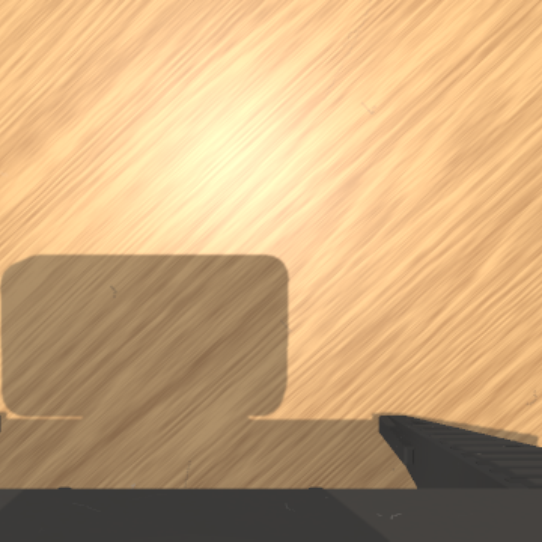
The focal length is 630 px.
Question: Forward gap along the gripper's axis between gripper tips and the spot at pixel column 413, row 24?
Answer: around 11 millimetres

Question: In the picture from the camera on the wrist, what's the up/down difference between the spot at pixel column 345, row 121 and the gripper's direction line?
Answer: up: 74 millimetres

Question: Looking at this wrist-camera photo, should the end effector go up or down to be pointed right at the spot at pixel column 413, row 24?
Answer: up

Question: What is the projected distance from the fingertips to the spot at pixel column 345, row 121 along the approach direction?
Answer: around 10 millimetres

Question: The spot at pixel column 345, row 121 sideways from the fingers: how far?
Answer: right: 39 millimetres

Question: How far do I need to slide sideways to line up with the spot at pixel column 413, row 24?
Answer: right: 55 millimetres

